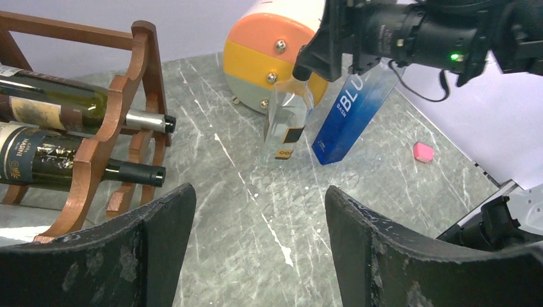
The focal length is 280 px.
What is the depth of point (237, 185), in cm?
56.4
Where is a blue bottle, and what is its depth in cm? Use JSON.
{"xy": [366, 89], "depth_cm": 46.0}
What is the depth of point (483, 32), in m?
0.24
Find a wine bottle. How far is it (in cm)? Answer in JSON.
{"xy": [61, 103], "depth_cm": 37.6}
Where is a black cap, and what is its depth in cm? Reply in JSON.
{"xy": [170, 121], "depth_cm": 43.7}
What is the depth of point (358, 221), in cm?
9.3
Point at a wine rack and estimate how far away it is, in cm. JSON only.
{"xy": [138, 41], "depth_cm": 36.2}
